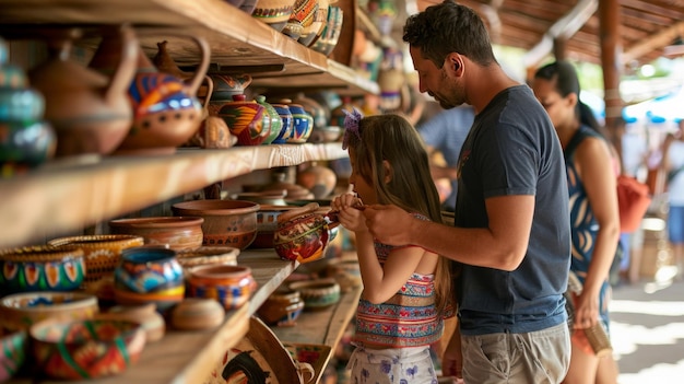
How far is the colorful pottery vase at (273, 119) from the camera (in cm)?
208.6
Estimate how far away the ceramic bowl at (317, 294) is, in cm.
343.8
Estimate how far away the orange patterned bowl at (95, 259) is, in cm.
155.6
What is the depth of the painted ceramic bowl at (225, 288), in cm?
145.5
